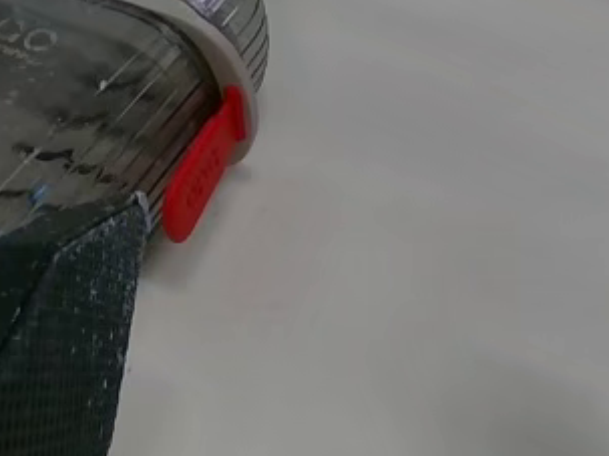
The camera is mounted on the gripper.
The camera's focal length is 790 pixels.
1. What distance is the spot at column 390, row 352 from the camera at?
152 mm
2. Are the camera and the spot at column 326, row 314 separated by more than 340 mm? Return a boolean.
false
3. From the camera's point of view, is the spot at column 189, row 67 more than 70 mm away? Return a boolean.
true
